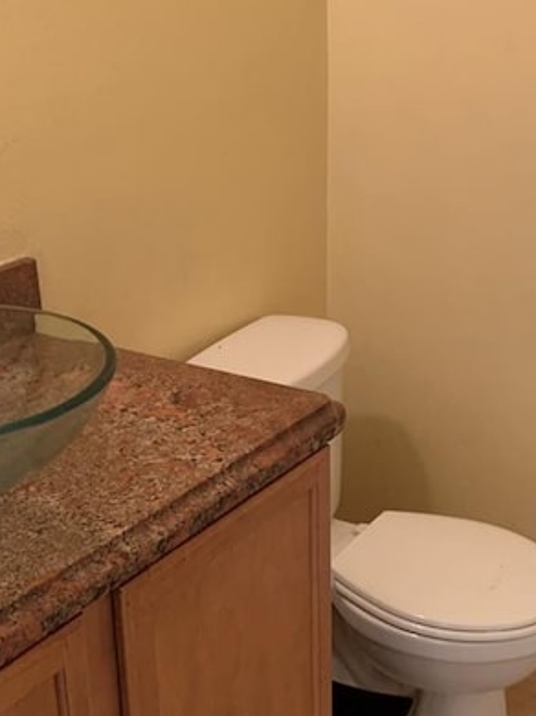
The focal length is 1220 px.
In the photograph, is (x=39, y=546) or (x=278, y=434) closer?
(x=39, y=546)

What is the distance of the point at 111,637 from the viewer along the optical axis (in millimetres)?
1255

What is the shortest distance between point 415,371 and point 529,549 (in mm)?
538

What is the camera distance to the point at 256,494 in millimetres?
1430

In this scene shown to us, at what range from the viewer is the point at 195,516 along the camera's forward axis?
1.32 metres

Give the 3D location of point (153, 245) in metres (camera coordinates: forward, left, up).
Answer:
(2.06, 0.19, 0.19)

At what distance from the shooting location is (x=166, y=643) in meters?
1.33

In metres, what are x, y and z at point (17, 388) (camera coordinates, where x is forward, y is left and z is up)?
(1.54, 0.32, -0.04)

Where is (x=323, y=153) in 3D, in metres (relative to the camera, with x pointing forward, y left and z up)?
(2.47, -0.11, 0.41)

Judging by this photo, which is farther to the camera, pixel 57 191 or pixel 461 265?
pixel 461 265

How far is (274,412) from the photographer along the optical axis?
153 centimetres

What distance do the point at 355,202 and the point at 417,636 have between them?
3.07 ft

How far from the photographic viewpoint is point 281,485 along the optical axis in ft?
4.84

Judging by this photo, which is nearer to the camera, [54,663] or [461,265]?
[54,663]

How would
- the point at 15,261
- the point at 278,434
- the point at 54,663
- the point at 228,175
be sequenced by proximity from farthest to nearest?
the point at 228,175 → the point at 15,261 → the point at 278,434 → the point at 54,663

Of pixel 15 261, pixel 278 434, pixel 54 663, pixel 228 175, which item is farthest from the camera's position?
pixel 228 175

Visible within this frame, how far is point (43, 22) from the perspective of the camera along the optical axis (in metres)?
1.77

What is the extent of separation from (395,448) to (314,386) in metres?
0.56

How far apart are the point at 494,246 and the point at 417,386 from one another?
0.36 meters

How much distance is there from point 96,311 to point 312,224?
0.66 metres

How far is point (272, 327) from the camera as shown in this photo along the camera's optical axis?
2.24 m

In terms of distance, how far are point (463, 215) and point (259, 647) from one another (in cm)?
113

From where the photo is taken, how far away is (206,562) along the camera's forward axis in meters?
1.37
